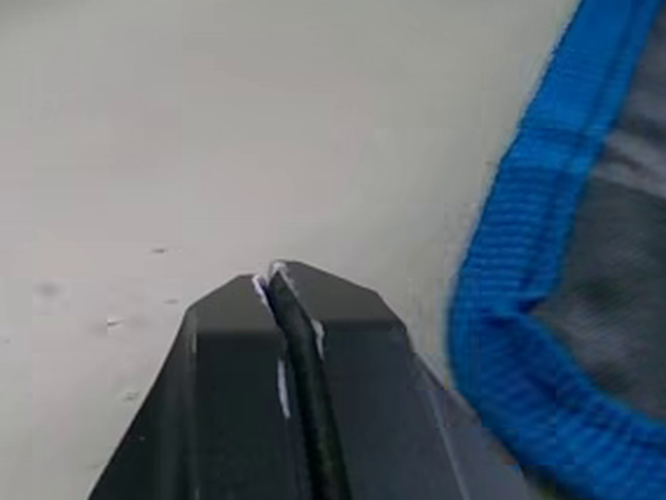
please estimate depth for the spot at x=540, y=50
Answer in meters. ~0.145 meters
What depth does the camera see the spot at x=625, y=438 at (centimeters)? ~10.2 centimeters
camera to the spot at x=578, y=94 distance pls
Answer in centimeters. ~13.5 centimeters
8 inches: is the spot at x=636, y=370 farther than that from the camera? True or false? false
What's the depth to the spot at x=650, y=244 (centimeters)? ~11.6 centimeters
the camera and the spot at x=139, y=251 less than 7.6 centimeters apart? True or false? false
